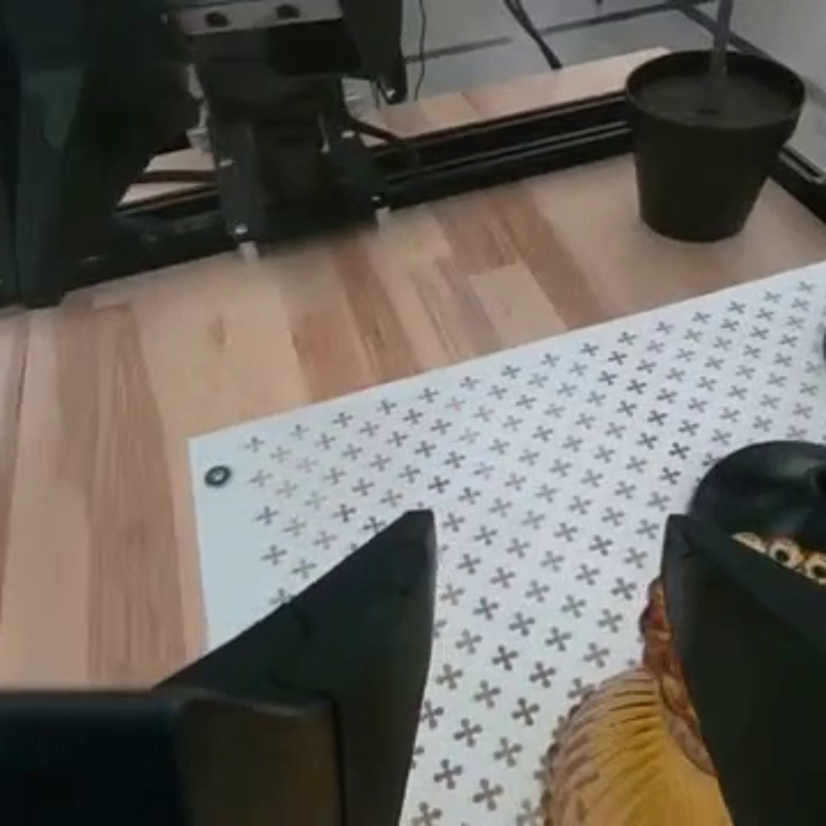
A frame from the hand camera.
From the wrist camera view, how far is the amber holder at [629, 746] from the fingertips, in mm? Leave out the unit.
62

